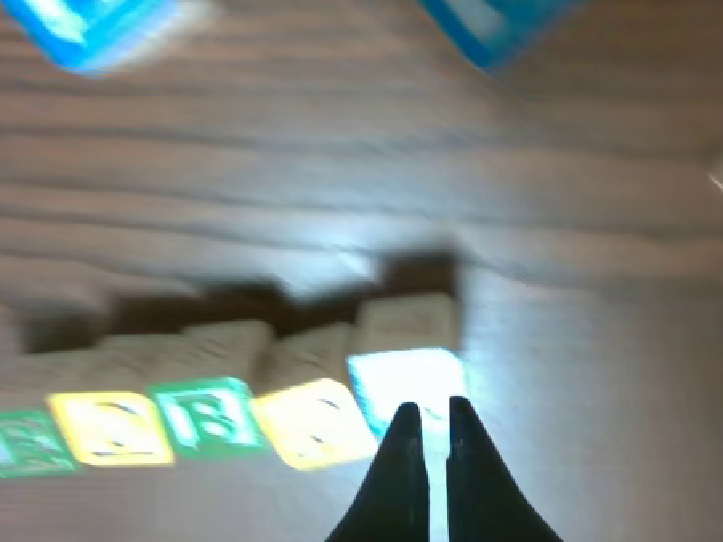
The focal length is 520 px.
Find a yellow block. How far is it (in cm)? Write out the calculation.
Position in the image: (109, 422)
Edges: (61, 431), (160, 427)
Size in pixels = sqrt((160 - 61)**2 + (431 - 427)**2) = 99 px
Physical size ~ 3.2 cm
Distance = focal length * physical size / size in pixels = 520 * 3.2 / 99 = 16.8 cm
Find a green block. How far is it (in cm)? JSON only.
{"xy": [13, 438], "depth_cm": 16.4}
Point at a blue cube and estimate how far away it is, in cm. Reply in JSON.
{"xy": [494, 4], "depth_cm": 10.6}
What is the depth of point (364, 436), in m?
0.159
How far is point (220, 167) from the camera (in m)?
0.155
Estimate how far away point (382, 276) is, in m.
0.169
